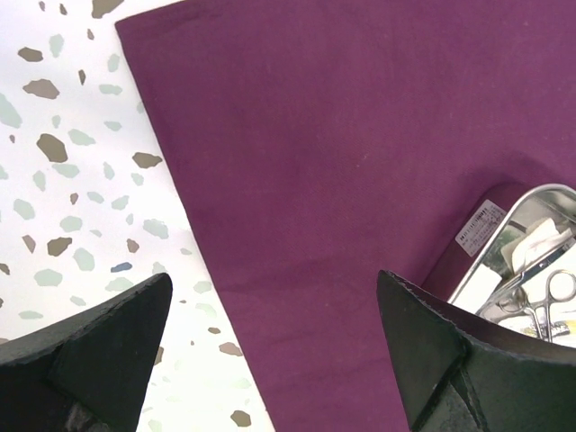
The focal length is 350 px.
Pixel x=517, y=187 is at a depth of 25.9 centimetres.
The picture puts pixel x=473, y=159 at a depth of 26.6 centimetres.
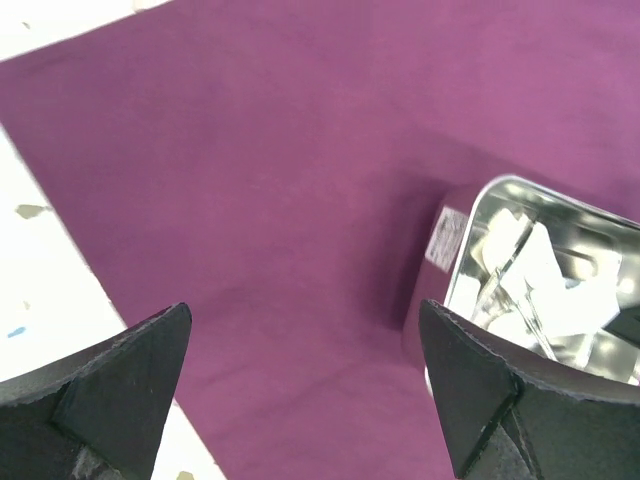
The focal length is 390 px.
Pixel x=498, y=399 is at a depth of 8.4 centimetres.
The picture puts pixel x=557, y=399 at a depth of 6.4 centimetres.
